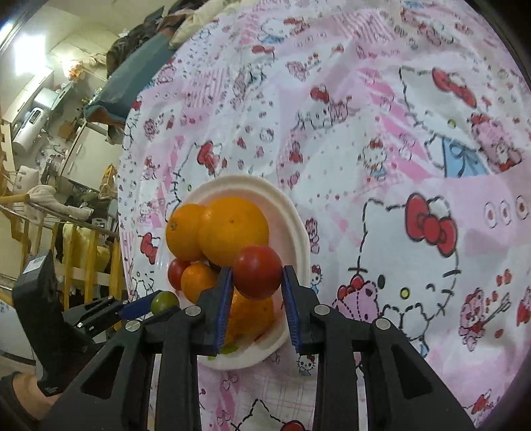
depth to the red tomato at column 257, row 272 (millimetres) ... 108
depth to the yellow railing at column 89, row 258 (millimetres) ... 1174
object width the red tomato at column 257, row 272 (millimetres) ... 28
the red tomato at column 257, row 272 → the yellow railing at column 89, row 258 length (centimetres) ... 170.4
